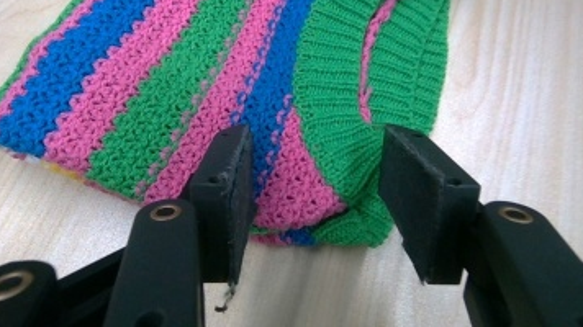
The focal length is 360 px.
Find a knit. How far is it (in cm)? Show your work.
Location: (271, 31)
Opposite edges: (0, 89), (439, 89)
Size in the image = 439 - 0 = 439 px
Actual size ≈ 13.8 cm
Distance = focal length × actual size / size in the image = 360 × 13.8 / 439 = 11.3 cm
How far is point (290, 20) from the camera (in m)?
0.12
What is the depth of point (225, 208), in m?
0.07
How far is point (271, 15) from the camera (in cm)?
11.8
